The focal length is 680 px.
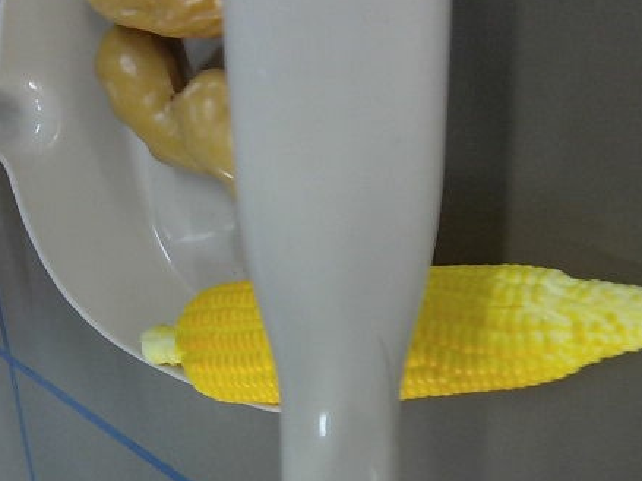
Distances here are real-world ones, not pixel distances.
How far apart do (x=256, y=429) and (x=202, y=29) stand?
21.4 cm

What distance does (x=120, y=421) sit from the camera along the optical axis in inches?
19.14

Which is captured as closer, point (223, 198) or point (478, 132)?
point (478, 132)

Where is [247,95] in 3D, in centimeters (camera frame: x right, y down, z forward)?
(-1.2, -2.4, 11.3)

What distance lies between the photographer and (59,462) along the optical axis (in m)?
0.594

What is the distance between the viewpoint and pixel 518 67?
0.736 ft

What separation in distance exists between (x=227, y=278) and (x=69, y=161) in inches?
3.83

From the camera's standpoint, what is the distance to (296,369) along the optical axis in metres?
0.113

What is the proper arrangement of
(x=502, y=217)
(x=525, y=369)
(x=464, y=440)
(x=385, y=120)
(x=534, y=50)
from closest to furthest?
1. (x=385, y=120)
2. (x=525, y=369)
3. (x=534, y=50)
4. (x=502, y=217)
5. (x=464, y=440)

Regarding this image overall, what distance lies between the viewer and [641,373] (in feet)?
0.732

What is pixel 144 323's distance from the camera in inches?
12.76

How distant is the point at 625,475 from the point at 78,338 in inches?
15.25

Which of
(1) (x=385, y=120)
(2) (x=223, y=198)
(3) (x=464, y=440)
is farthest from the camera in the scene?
(2) (x=223, y=198)

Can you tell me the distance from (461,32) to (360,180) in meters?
0.145

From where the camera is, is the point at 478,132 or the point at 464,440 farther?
the point at 464,440

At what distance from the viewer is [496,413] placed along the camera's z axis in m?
0.265

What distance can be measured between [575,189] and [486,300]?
0.051m

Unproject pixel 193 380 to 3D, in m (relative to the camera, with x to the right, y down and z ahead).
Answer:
(-0.055, 0.060, 0.286)

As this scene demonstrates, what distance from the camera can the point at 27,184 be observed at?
0.319 meters

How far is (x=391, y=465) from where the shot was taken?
111 mm

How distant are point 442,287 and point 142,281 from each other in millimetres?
180

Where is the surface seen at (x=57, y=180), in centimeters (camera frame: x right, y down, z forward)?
(-13.0, -3.0, 32.8)

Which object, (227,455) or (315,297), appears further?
(227,455)
